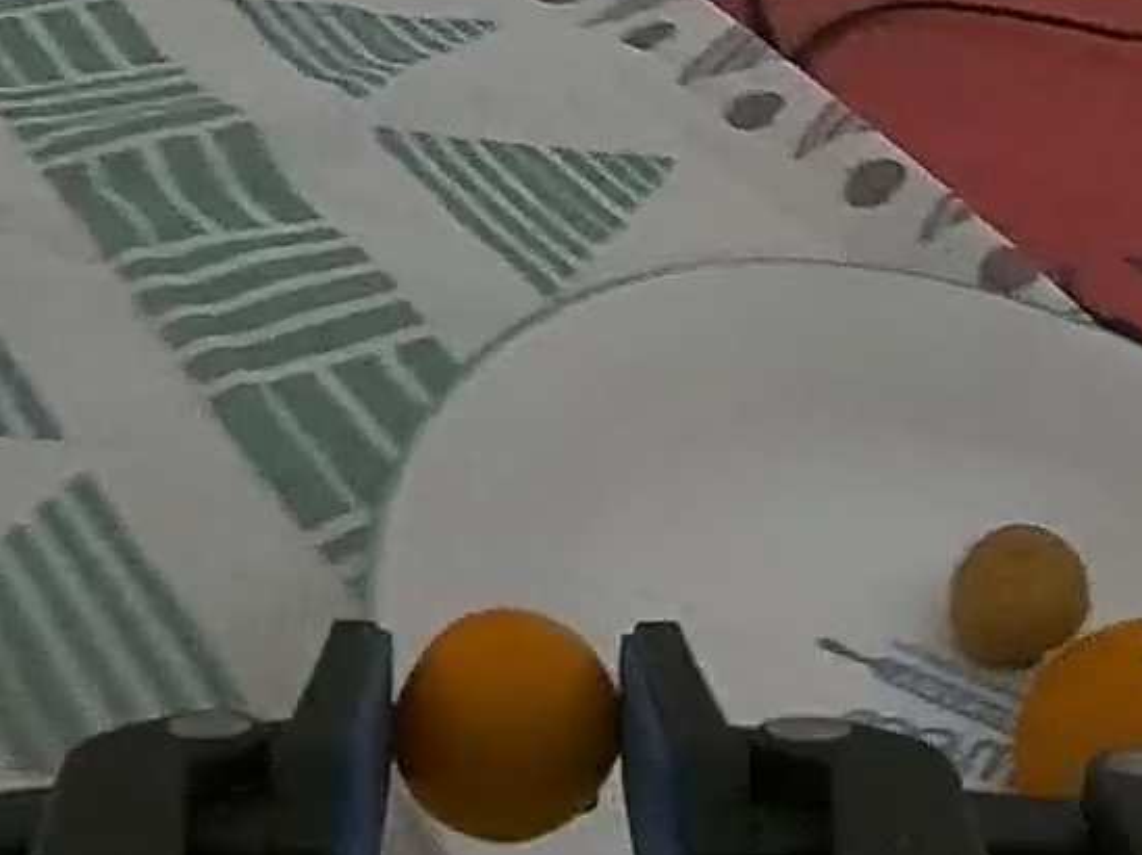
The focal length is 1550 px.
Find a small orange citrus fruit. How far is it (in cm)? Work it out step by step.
Location: (512, 720)
Endpoints: (456, 828), (559, 624)
Apparent span = √((559 - 456)² + (828 - 624)²) = 229 px
Physical span ≈ 2.1 cm
Distance from the camera = focal length × physical span / apparent span = 1550 × 2.1 / 229 = 14.2 cm
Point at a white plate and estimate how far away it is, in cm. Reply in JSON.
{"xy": [756, 458], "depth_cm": 29.2}
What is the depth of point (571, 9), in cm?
48.2
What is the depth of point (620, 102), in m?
0.437
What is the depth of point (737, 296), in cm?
30.1
